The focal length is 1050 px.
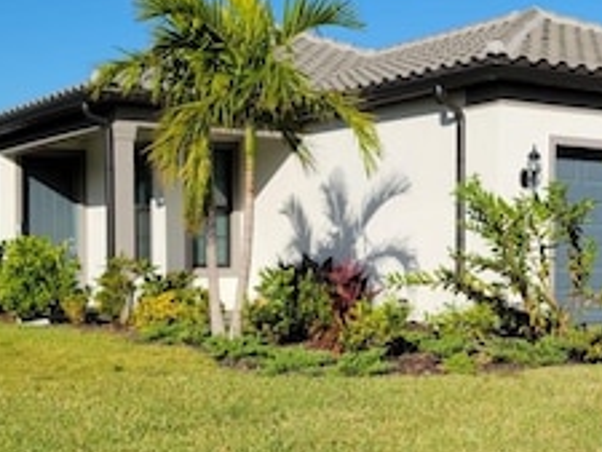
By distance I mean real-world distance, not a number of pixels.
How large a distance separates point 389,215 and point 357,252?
0.91m

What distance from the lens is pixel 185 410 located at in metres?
7.99

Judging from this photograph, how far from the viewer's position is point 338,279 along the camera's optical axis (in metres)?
12.2

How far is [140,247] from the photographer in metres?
16.8

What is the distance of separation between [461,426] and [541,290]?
13.0 feet

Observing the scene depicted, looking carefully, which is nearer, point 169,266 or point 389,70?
point 389,70

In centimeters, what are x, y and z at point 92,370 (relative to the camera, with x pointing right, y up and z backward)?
(-195, -138, -1041)

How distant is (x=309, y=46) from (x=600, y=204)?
8.10m

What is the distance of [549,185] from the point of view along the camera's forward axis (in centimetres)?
1077

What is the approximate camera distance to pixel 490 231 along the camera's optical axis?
1057 centimetres

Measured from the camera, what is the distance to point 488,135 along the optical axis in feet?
39.5

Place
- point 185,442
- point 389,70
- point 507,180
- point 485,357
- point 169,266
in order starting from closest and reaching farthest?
point 185,442 < point 485,357 < point 507,180 < point 389,70 < point 169,266

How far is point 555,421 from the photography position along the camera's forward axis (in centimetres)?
720

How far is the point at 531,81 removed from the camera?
39.4 feet

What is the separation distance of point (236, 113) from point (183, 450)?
5.78 meters

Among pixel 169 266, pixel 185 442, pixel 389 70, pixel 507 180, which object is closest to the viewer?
pixel 185 442

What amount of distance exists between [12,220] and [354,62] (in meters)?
6.47

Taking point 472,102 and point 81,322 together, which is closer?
point 472,102

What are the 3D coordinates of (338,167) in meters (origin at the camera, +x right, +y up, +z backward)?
(0.54, 0.82, -14.74)

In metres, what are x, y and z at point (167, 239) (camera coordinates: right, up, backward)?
(-2.00, -0.21, -16.63)

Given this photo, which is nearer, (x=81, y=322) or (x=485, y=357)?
(x=485, y=357)

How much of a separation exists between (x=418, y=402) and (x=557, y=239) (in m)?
3.37

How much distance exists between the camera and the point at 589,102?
41.4 feet
